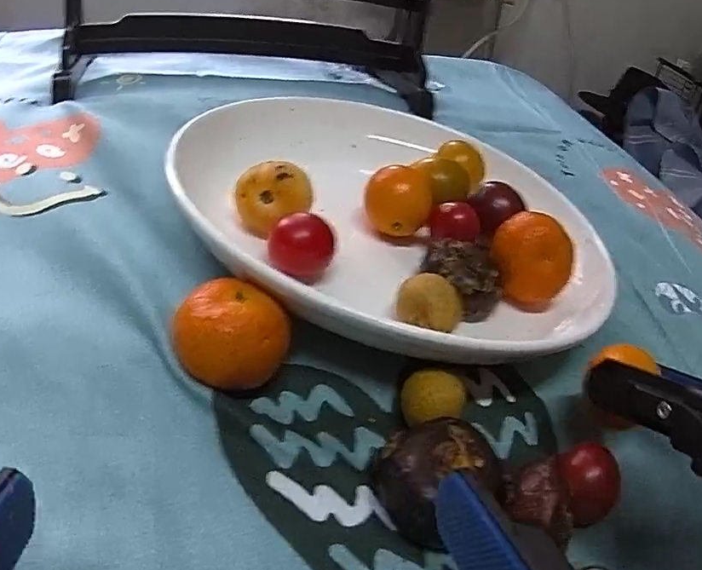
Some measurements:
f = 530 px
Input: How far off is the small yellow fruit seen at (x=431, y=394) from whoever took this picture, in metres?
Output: 0.189
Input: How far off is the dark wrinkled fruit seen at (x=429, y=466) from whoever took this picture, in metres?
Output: 0.160
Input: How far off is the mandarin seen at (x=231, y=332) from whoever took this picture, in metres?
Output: 0.178
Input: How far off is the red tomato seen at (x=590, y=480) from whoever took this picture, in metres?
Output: 0.171
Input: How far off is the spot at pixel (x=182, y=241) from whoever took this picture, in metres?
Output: 0.255
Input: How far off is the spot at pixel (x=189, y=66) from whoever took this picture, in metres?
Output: 0.487
